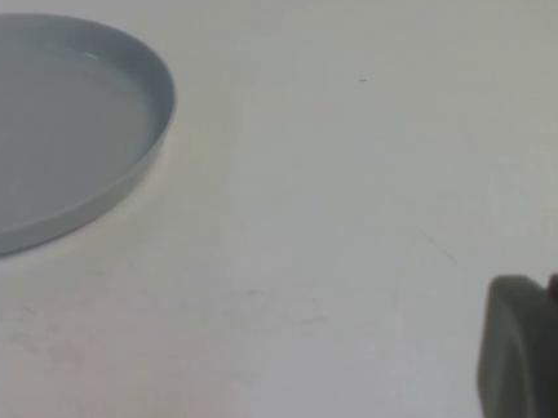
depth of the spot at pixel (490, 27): 515 millimetres
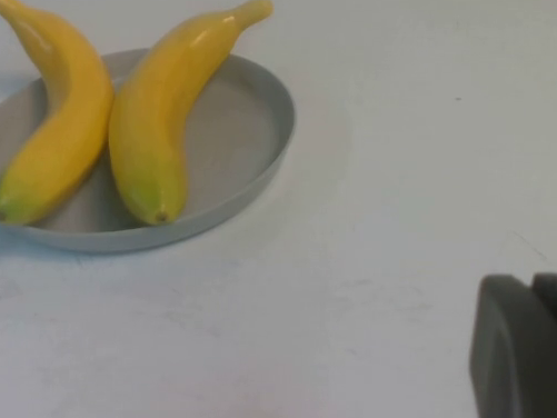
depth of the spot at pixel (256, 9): 474 millimetres
